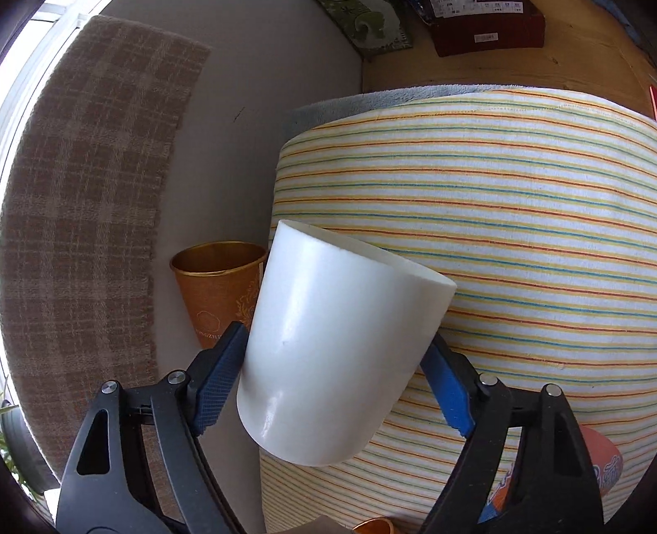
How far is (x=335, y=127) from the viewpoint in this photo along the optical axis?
140 millimetres

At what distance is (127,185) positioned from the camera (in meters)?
0.12

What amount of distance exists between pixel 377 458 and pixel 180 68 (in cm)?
28.7

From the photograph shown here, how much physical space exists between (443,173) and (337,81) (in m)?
0.32

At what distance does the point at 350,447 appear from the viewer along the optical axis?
0.08 meters

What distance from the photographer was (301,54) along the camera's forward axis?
24.0cm

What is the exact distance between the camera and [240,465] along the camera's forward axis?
0.20 metres

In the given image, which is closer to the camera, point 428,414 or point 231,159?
point 428,414

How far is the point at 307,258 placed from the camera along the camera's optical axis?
0.217ft

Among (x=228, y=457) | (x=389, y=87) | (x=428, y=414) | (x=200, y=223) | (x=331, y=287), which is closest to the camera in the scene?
(x=331, y=287)

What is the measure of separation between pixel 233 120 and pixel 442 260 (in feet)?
0.62

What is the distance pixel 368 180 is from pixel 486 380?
109 millimetres

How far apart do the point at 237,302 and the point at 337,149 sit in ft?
0.35

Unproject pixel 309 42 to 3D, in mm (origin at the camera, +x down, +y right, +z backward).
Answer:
(-309, -27, -249)

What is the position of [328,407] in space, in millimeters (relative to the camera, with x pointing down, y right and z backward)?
(44, 0, -71)

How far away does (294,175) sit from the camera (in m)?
0.15

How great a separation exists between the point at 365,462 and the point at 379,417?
72 mm

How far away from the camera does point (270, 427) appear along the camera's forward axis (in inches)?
3.03

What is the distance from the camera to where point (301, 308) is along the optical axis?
0.07 meters

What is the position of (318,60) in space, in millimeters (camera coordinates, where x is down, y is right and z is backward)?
(-288, -15, -271)

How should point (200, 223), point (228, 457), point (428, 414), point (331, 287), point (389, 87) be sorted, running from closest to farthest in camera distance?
point (331, 287) < point (428, 414) < point (200, 223) < point (228, 457) < point (389, 87)

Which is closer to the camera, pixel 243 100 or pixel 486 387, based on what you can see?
pixel 486 387
